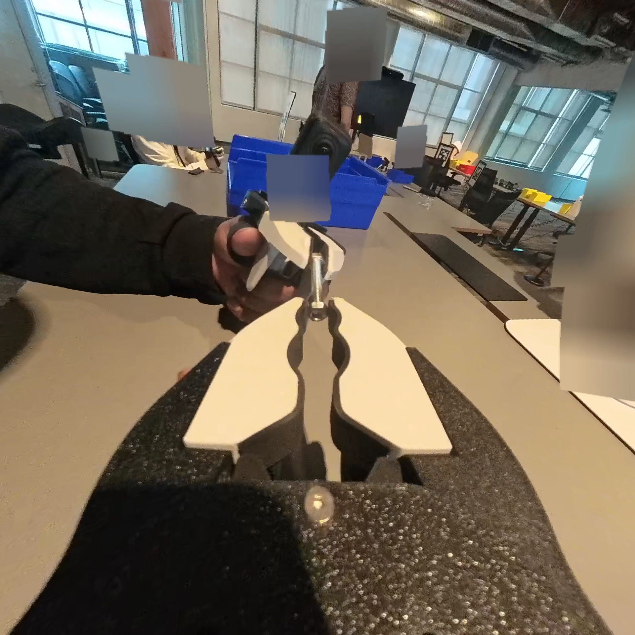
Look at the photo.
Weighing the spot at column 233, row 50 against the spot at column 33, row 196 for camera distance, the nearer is the spot at column 33, row 196.
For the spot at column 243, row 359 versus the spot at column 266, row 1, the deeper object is the spot at column 266, row 1.
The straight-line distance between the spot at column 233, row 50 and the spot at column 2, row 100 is 14 ft.
